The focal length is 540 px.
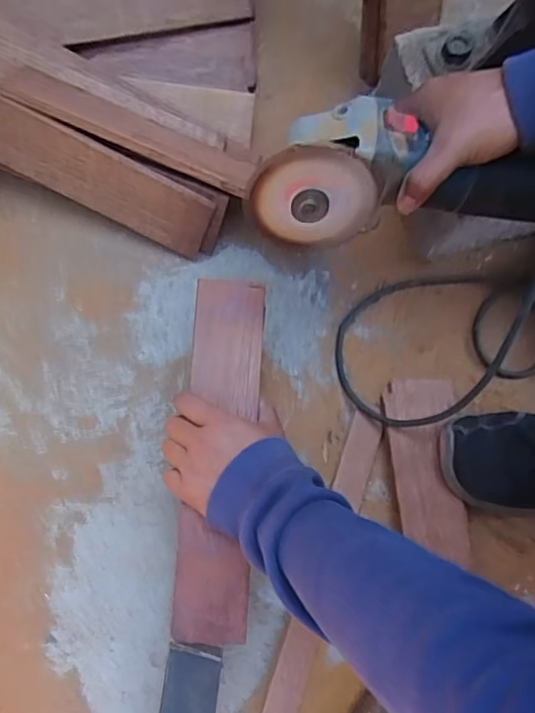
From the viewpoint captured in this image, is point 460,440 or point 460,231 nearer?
point 460,440

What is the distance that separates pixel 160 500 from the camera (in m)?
0.530

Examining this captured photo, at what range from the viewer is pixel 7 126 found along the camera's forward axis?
23.03 inches

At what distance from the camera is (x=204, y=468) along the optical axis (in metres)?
0.435

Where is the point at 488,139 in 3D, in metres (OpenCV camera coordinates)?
(0.154, -0.144, 0.462)

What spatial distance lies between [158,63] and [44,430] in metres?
0.446

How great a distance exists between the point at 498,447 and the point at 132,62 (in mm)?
584

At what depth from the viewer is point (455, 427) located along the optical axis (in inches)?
21.22

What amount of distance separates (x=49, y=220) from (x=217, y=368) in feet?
0.961

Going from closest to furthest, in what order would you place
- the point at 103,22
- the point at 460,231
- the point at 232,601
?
1. the point at 232,601
2. the point at 460,231
3. the point at 103,22

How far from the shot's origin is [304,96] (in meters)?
0.755

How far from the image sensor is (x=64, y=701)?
1.459 feet

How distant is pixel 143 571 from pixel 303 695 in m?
0.197

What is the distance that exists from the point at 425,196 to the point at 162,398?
0.986 feet

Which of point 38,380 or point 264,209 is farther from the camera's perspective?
point 38,380

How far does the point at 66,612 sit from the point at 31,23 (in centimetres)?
63.5

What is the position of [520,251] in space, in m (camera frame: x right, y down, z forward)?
(0.270, -0.097, 0.677)

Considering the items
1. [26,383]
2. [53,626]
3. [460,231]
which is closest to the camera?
[53,626]

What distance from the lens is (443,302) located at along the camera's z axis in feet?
2.146

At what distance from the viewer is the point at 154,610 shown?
482 millimetres

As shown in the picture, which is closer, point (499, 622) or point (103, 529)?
point (499, 622)

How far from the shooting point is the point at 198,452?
1.454 ft

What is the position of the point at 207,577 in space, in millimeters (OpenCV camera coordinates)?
(-53, 193, 431)
